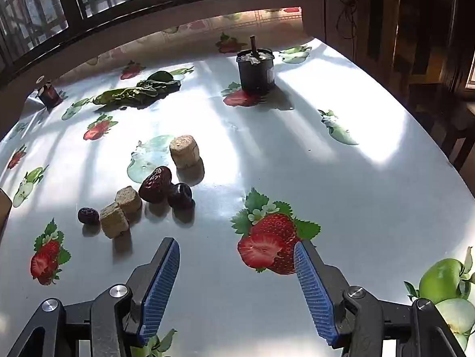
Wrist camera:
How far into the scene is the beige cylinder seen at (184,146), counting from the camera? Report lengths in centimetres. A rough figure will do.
27 cm.
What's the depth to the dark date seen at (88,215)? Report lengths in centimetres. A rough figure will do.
24 cm.
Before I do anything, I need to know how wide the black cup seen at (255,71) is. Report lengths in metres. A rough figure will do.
0.06 m.
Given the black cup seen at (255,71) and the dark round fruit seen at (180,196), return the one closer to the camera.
The dark round fruit.
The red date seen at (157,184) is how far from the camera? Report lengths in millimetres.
251 mm.
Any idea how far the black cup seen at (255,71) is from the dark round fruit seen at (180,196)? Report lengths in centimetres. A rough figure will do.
24 cm.
